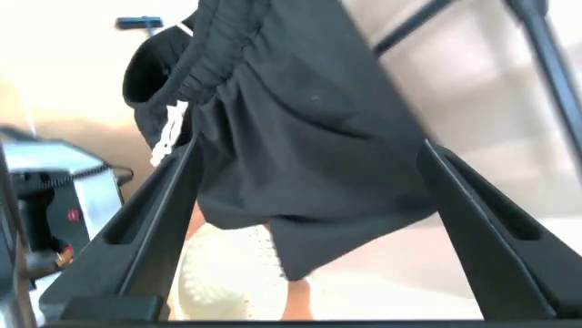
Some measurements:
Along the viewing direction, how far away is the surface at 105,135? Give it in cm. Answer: Around 114.1 cm.
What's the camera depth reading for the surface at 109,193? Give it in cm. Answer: Around 89.9 cm.
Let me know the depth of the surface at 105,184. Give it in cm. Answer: Around 90.1 cm.
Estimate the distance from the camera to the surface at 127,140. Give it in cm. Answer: Around 117.5 cm.
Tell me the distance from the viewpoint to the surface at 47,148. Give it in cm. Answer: Around 87.2 cm.
